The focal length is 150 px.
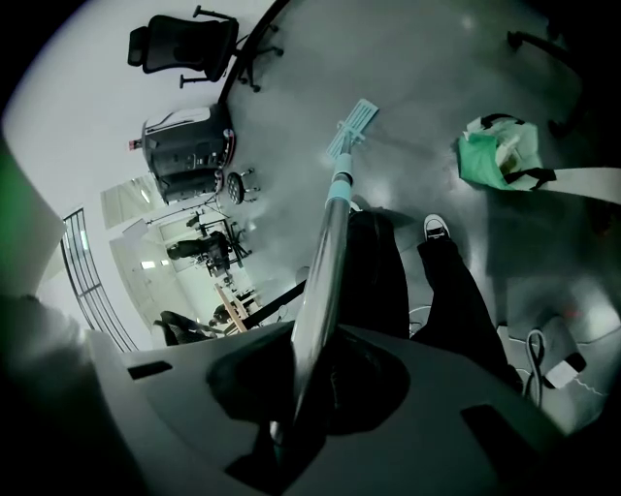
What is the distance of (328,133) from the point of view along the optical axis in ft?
2.312

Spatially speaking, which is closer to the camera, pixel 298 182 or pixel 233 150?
pixel 298 182

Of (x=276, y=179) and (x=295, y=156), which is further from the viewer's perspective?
(x=276, y=179)

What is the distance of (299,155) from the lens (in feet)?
2.972

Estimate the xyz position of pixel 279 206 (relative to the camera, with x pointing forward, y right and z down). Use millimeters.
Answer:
(1275, -277, -377)

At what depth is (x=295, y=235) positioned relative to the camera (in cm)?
127.2

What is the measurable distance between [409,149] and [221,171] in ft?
8.225

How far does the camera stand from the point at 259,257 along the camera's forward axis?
6.869 feet

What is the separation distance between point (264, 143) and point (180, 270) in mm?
7467

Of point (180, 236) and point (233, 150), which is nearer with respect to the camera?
point (233, 150)

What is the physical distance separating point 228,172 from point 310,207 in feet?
5.423

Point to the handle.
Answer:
[330, 232]

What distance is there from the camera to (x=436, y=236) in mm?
492

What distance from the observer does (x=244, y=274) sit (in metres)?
3.332

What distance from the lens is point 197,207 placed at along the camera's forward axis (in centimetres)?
222.8

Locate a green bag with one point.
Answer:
(500, 149)

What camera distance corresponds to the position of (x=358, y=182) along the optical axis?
0.717m

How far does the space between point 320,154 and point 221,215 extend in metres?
2.843

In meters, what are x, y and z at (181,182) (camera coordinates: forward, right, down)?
(1.689, -1.964, -1.009)
